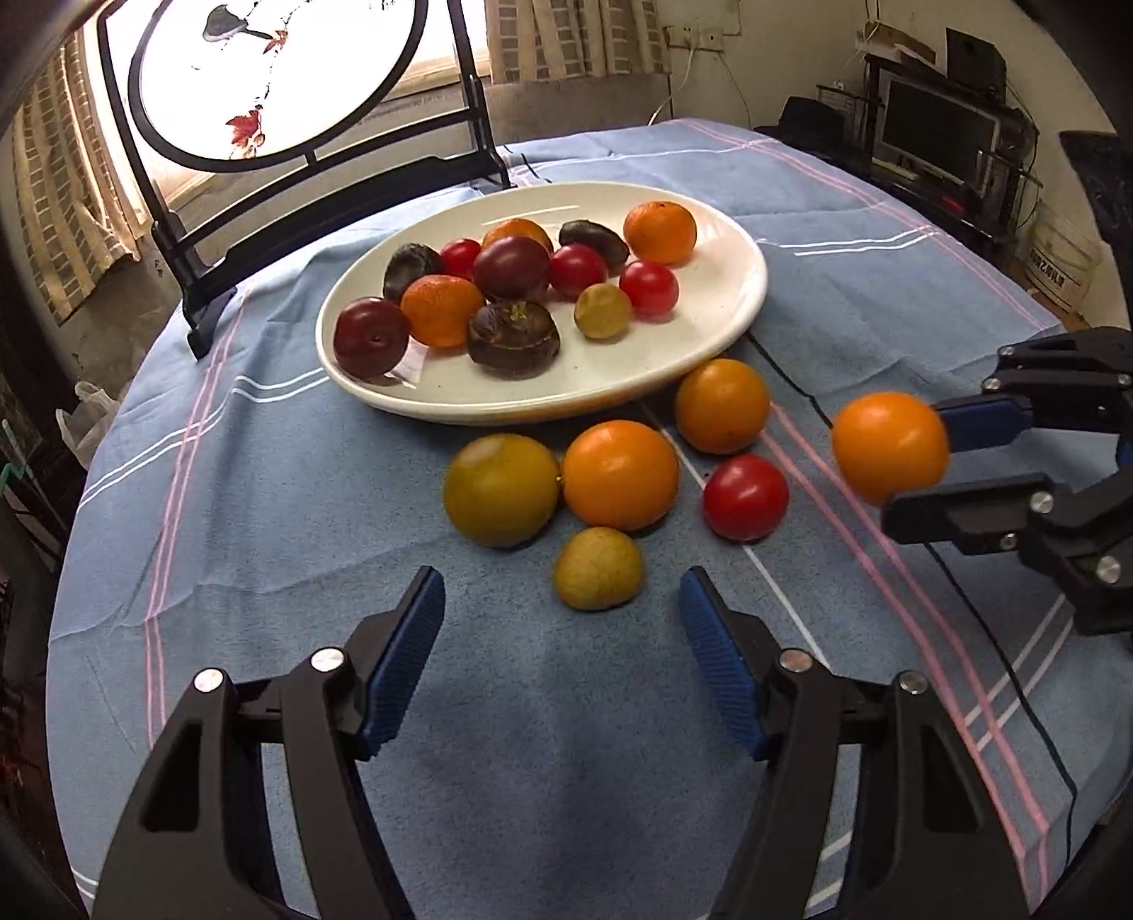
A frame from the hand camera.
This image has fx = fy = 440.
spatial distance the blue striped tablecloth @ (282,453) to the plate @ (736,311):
23.6 cm
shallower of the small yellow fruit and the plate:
the small yellow fruit
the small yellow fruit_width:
2.8 cm
